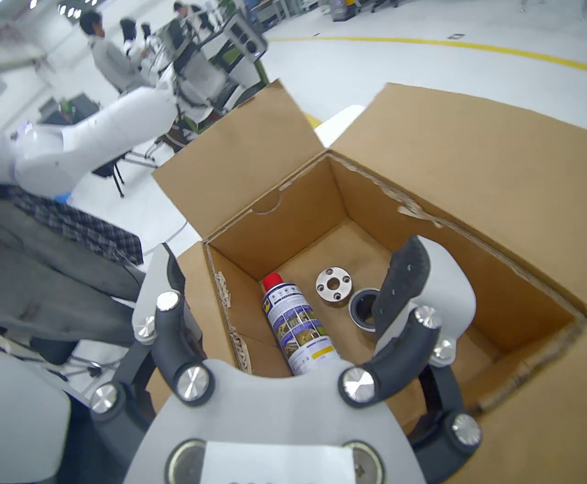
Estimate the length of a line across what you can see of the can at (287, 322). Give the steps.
True size ≈ 6.3 cm
Edge pixels: (272, 331), (313, 310)
Apparent size = √((313 - 272)² + (331 - 310)²) = 46 px
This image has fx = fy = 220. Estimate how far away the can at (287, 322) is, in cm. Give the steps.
Depth = focal length · true size / apparent size = 220 · 6.3 / 46 = 30.1 cm
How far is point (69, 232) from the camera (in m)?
0.635
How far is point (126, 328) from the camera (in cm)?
76.2
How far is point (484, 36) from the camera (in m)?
1.513
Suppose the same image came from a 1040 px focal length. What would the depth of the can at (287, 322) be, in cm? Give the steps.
Depth = focal length · true size / apparent size = 1040 · 6.3 / 46 = 142.4 cm
